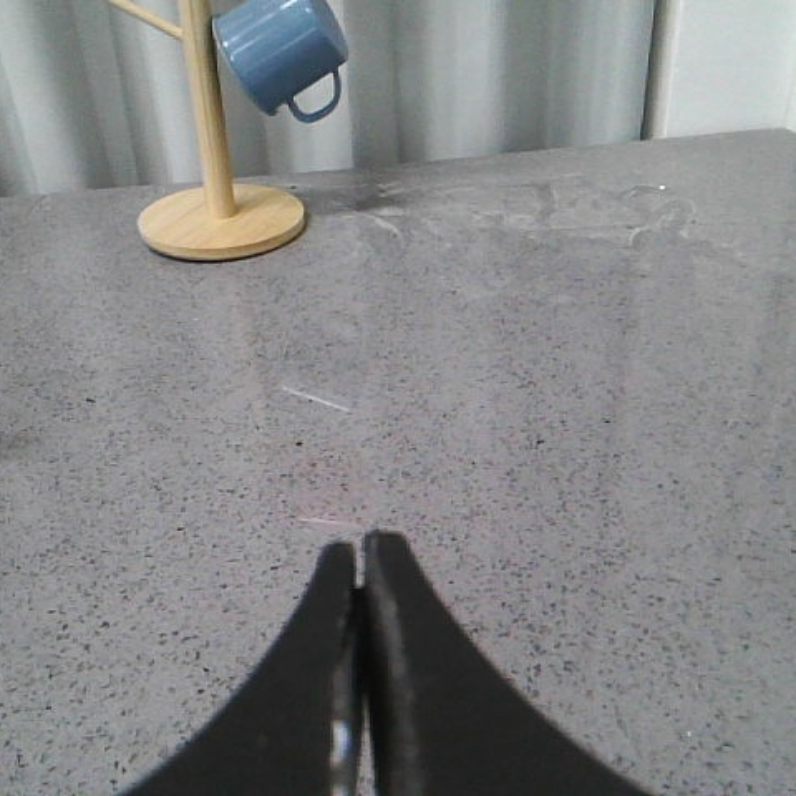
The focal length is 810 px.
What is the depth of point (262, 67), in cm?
52.4
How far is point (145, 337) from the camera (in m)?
0.49
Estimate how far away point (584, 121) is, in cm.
75.3
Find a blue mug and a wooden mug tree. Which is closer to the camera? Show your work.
Blue mug: at (282, 45), depth ≈ 52.2 cm
Wooden mug tree: at (226, 219), depth ≈ 61.6 cm
Comparison: 52.2 < 61.6
Closer to the camera: blue mug
